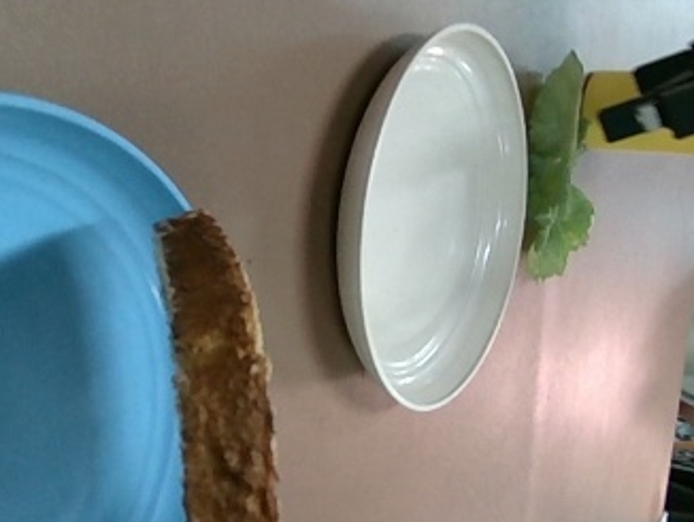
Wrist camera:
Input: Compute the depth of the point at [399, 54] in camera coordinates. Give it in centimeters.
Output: 42
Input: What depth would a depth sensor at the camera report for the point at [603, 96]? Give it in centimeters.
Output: 59
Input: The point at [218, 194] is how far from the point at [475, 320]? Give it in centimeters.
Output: 25
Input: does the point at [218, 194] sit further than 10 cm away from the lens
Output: yes
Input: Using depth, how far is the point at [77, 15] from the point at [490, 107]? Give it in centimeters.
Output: 29
